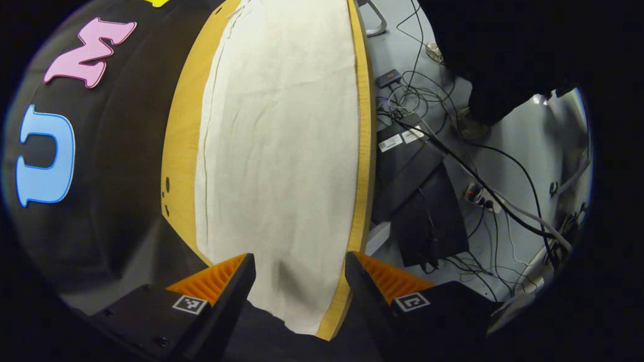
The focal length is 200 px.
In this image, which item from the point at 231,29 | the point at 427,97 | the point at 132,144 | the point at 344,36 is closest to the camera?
the point at 344,36

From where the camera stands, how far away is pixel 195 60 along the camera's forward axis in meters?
0.44

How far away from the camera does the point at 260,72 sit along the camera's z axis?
0.709 ft

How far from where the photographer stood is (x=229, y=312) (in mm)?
71

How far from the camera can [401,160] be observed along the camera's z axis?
1.397ft

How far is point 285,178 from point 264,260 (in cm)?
11.4

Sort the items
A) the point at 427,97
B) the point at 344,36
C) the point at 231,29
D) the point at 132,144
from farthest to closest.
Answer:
the point at 427,97
the point at 132,144
the point at 231,29
the point at 344,36

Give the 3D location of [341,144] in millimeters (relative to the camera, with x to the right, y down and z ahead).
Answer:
(17, -33, 159)

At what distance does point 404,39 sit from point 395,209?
99.1cm

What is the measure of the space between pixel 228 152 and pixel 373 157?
0.640ft

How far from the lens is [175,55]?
48.6cm

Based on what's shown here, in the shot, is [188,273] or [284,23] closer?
[284,23]

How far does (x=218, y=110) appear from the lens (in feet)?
0.91

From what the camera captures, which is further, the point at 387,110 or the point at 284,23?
the point at 387,110

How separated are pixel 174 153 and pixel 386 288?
0.61 meters

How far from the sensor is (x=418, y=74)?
71.4 cm

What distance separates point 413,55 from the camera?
0.71 m

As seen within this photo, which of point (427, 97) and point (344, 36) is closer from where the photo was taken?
point (344, 36)

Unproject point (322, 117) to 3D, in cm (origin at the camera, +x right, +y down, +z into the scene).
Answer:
(0.1, -6.4, 16.7)

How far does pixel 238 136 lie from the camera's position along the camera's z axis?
23.8 centimetres

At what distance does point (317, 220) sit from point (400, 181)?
1.012ft

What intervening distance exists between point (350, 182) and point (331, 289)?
0.377 feet

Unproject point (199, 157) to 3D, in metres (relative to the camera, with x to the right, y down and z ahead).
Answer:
(-0.226, -0.046, 0.315)
